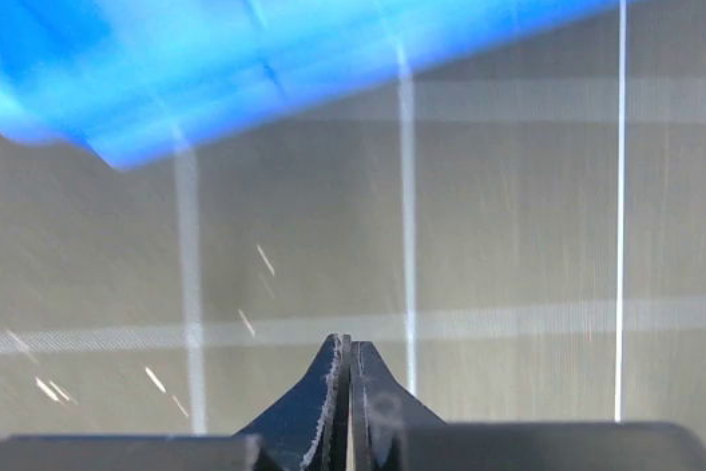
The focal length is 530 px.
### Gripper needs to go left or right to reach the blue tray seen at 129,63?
Left

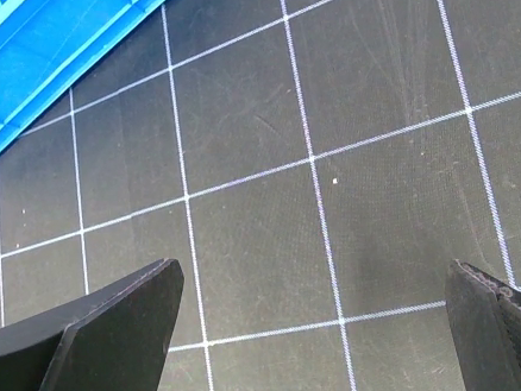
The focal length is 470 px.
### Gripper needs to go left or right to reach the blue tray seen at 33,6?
Left

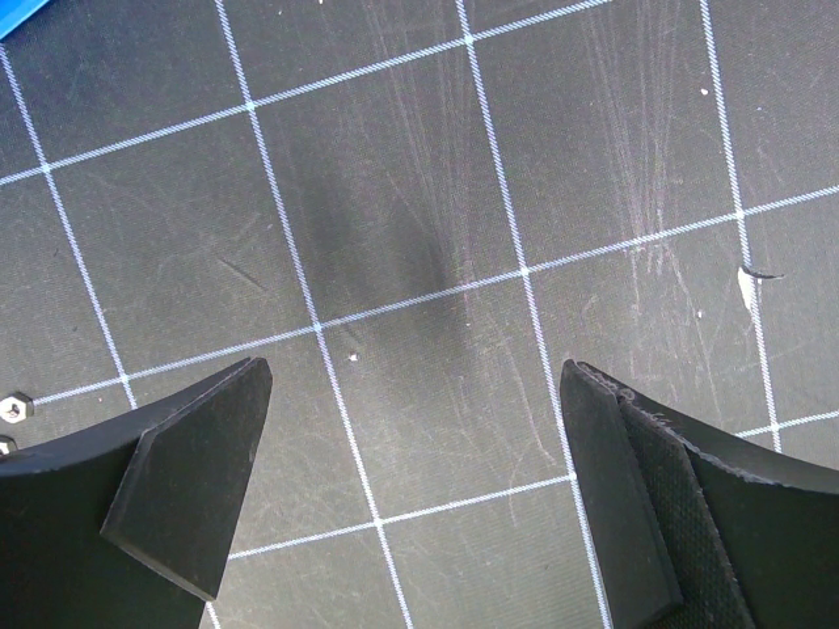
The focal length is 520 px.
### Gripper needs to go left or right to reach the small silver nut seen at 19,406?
Left

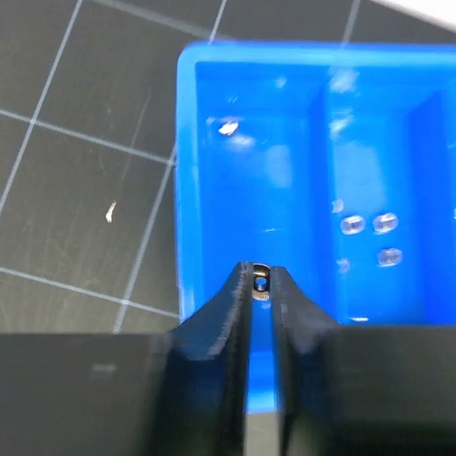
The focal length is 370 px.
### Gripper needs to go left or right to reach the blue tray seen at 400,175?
Right

